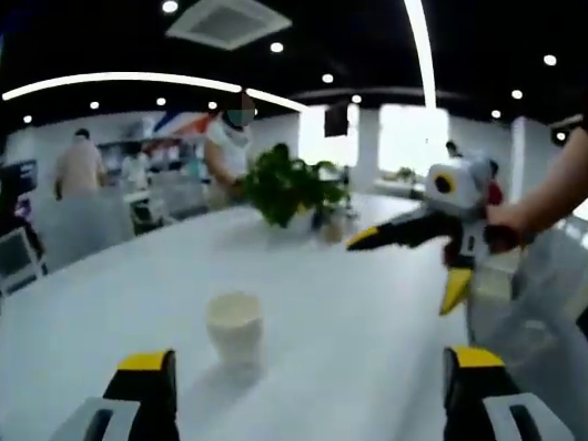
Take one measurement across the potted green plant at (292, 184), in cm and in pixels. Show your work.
Actual size ~ 29.8 cm
Edge pixels: (264, 153), (319, 214)
Size in pixels = sqrt((319 - 264)**2 + (214 - 153)**2) = 82 px
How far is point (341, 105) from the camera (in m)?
1.84
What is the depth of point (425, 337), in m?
0.36
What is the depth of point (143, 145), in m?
3.61
